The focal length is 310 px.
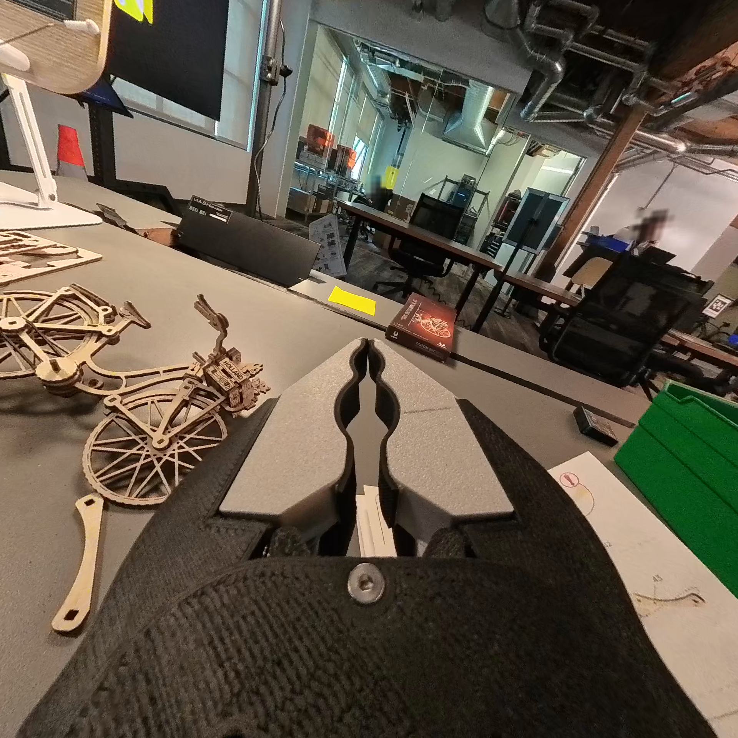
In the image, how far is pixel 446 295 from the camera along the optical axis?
4.271 m

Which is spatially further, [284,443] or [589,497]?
[589,497]

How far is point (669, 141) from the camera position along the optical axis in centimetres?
383.4

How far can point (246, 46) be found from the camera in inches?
146.78

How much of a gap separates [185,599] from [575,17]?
5.416 meters

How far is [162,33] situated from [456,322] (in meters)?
2.787

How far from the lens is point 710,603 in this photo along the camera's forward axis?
0.134m

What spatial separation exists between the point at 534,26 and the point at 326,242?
3426 millimetres

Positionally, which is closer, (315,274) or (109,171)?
(315,274)

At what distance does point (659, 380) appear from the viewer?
3.486 metres

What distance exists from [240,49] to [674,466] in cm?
543.8

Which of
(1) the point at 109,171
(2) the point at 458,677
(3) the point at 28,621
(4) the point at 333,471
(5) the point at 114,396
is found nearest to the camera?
(2) the point at 458,677

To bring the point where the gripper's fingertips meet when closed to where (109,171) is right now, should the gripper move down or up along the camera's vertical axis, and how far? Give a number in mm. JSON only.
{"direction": "up", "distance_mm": 906}

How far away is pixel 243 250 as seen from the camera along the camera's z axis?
21.90 inches

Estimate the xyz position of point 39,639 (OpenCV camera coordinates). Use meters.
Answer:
(-0.114, 0.094, 0.108)

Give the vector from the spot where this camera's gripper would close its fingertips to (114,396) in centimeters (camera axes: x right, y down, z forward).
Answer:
(-14.5, 2.9, 2.3)

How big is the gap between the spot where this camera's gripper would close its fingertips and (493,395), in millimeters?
293

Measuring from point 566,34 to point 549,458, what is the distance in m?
4.995

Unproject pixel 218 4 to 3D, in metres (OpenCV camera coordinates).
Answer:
(-0.734, -1.782, 1.515)

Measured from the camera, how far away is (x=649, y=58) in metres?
3.346

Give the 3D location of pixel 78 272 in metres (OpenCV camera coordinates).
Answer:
(-0.301, -0.100, 0.320)

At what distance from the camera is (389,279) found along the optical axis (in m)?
3.793

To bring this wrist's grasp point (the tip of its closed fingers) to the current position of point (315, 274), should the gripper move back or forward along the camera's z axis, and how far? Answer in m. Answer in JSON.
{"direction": "forward", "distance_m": 0.436}

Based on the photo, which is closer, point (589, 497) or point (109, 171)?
point (589, 497)

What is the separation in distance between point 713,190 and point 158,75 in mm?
7072

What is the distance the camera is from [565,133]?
463.4 cm

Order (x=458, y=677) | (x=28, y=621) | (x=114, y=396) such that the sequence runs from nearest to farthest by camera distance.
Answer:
(x=458, y=677) < (x=28, y=621) < (x=114, y=396)
